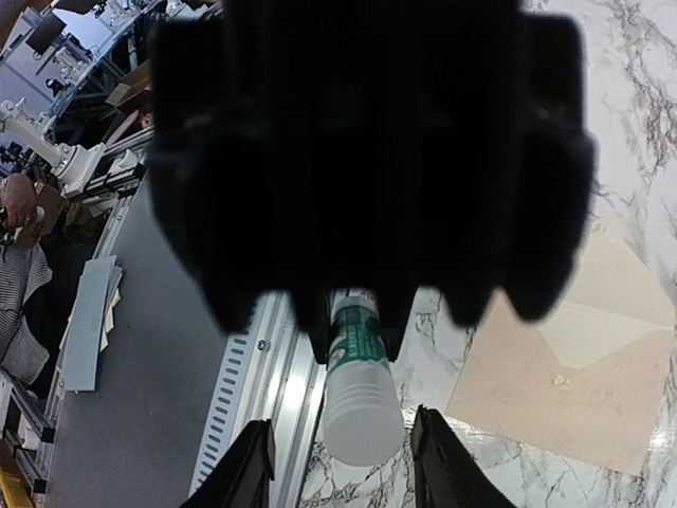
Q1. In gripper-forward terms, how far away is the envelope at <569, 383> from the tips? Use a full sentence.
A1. Along the tool axis, the envelope at <569, 383> sits beyond the tool tip by 9 cm.

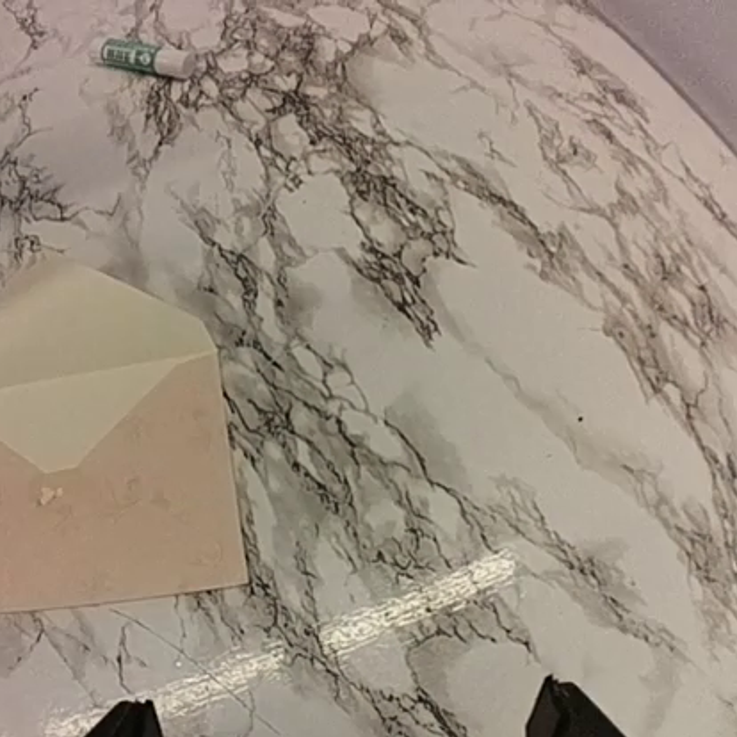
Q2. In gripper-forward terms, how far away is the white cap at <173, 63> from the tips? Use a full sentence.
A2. Along the tool axis, the white cap at <173, 63> sits beyond the tool tip by 37 cm.

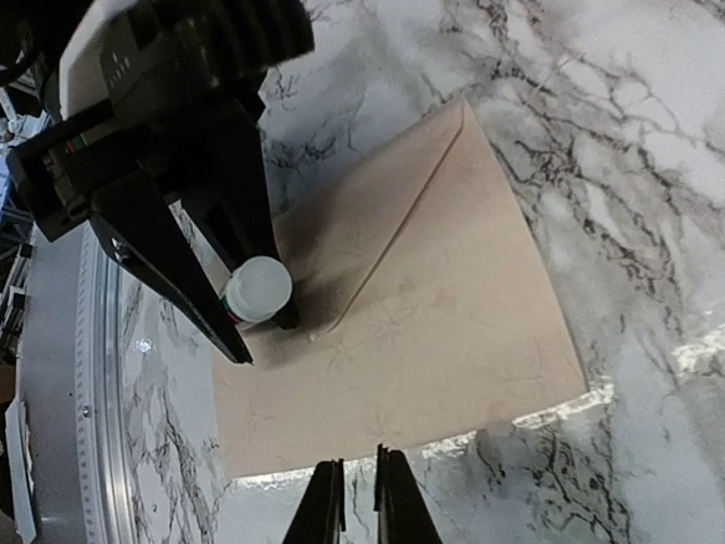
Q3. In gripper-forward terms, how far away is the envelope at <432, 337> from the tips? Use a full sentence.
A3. Along the tool axis, the envelope at <432, 337> sits beyond the tool tip by 5 cm.

